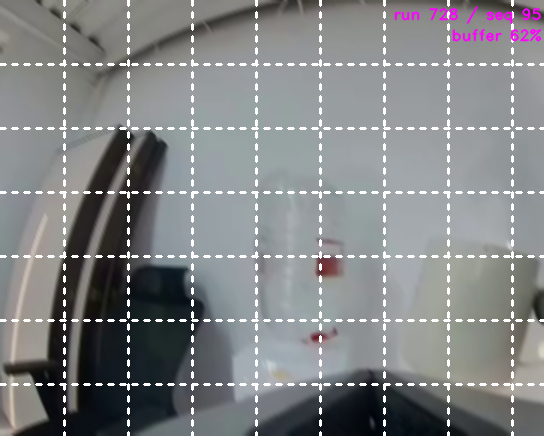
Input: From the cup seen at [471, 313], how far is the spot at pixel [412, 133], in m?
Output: ~1.081 m
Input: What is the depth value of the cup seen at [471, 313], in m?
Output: ~0.088 m
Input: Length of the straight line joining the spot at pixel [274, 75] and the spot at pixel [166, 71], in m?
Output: ~1.000 m
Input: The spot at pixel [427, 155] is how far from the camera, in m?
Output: ~0.888 m
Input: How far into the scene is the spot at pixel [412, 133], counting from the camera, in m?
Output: ~0.937 m
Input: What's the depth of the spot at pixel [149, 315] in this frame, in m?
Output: ~1.069 m
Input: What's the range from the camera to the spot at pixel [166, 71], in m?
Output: ~1.802 m
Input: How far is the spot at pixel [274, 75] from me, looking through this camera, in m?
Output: ~1.333 m
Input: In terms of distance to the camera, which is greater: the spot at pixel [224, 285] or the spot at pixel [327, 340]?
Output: the spot at pixel [224, 285]
